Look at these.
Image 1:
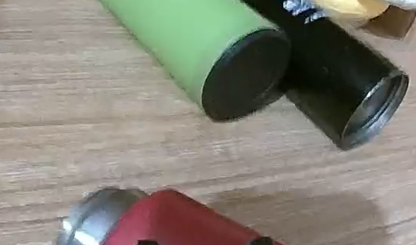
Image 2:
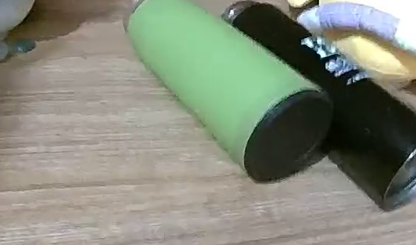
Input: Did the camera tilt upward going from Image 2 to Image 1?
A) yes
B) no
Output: B
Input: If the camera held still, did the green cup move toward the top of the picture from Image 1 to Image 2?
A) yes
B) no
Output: B
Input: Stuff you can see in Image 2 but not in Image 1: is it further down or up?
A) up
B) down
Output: A
